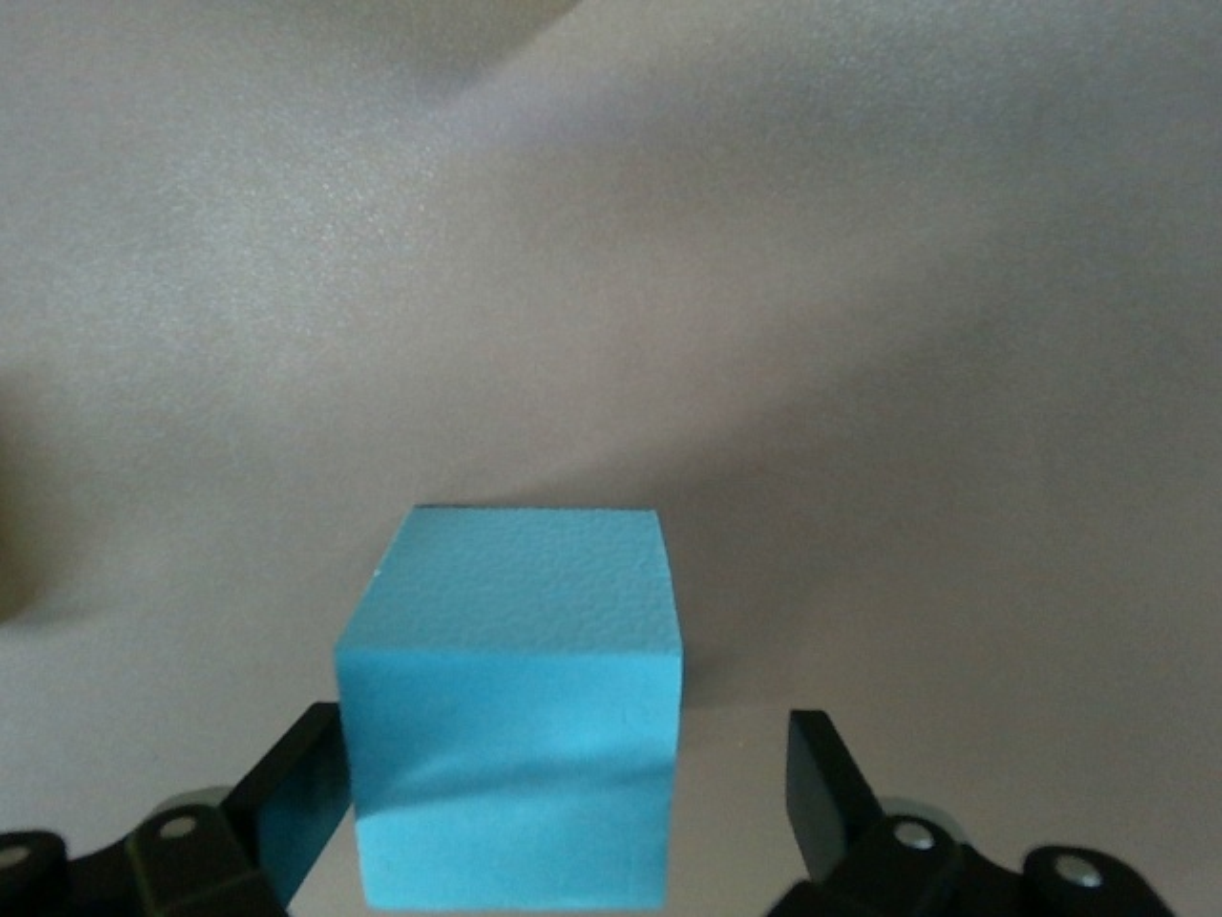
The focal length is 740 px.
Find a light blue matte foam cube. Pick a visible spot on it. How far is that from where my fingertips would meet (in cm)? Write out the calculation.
Where the fingertips would meet: at (570, 746), depth ≈ 16.4 cm
Light blue matte foam cube: at (510, 654), depth ≈ 12.6 cm
Ahead = object depth - fingertip depth = 12.6 - 16.4 = -3.8 cm
Right of the fingertips ≈ -0.8 cm
Down from the fingertips ≈ -3.0 cm
Distance = √(ahead² + right² + down²) = √((-3.8)² + (-0.8)² + (-3.0)²) = 4.9 cm
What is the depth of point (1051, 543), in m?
0.185
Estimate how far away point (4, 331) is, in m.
0.163
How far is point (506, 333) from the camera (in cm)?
16.5
